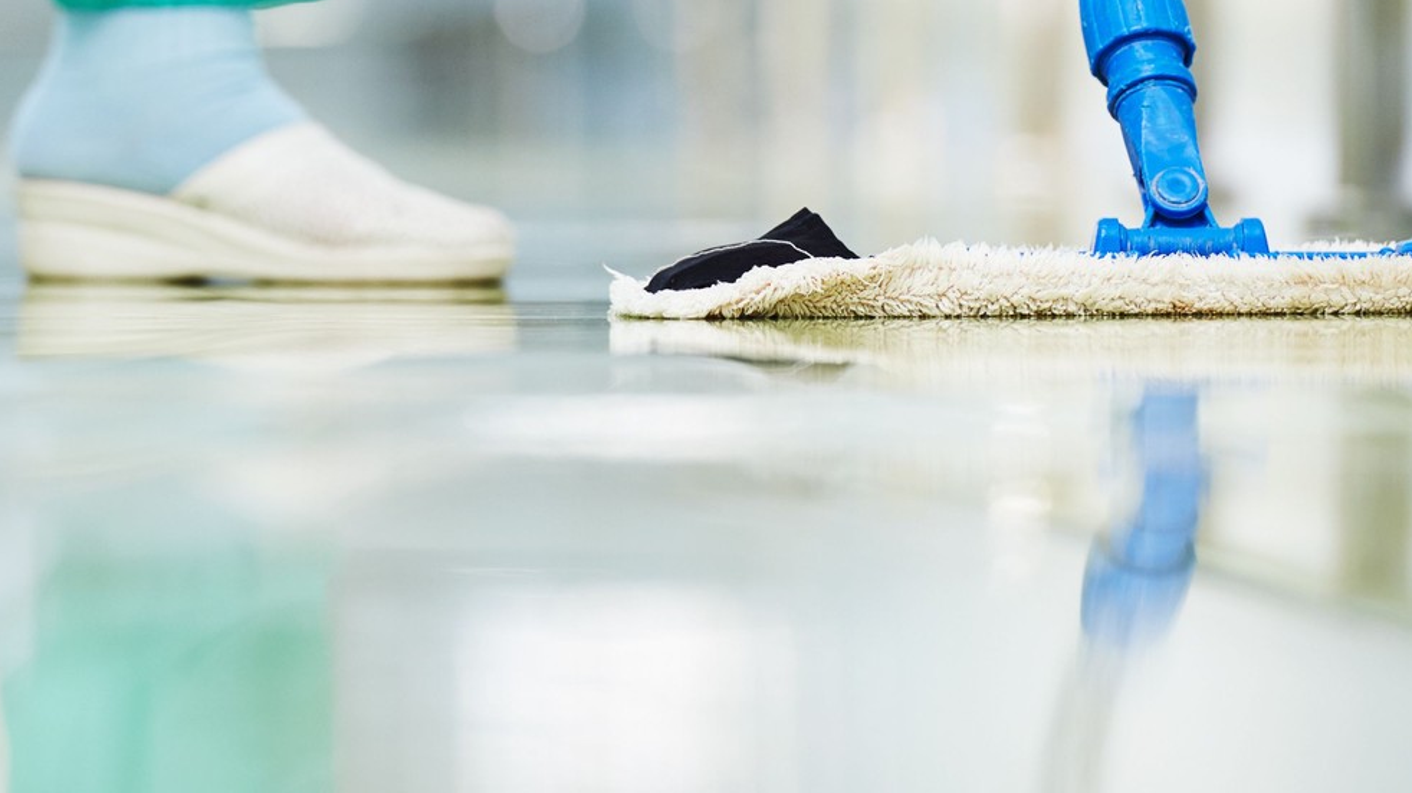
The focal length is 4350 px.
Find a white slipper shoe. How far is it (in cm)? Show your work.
Location: (266, 220)
Endpoints: (17, 220), (514, 232)
Size in pixels = sqrt((514 - 17)**2 + (232 - 220)**2) = 497 px
True size ~ 23.6 cm
Depth = focal length * true size / size in pixels = 4350 * 23.6 / 497 = 206.6 cm
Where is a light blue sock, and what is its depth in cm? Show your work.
Location: (144, 96)
Endpoints: (9, 130), (266, 68)
Size in pixels = sqrt((266 - 9)**2 + (130 - 68)**2) = 264 px
True size ~ 12.6 cm
Depth = focal length * true size / size in pixels = 4350 * 12.6 / 264 = 207.6 cm
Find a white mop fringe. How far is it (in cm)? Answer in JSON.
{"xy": [1168, 292], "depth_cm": 173.6}
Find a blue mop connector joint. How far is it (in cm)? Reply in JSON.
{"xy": [1168, 118], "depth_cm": 178.5}
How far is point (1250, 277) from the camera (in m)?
1.73
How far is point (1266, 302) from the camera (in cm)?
173.9
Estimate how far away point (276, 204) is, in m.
2.06
